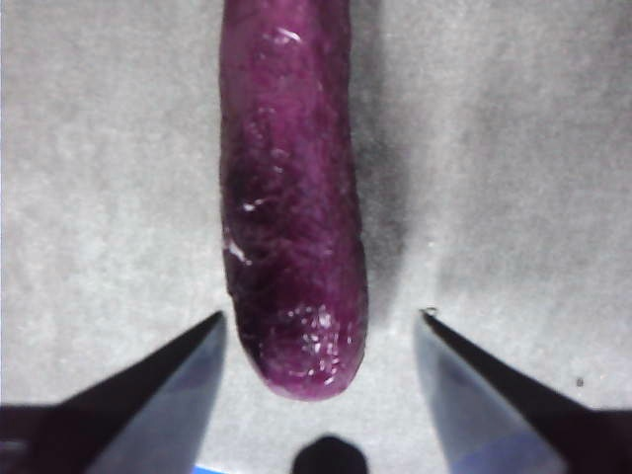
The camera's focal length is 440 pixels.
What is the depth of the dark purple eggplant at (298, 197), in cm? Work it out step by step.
True size ≈ 4.0 cm
Endpoints: (222, 203), (355, 194)
Apparent size = √((355 − 222)² + (203 − 194)²) = 133 px
Distance from the camera = focal length × true size / apparent size = 440 × 4.0 / 133 = 13.2 cm
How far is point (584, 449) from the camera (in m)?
0.064
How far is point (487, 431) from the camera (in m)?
0.090
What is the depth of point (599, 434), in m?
0.060
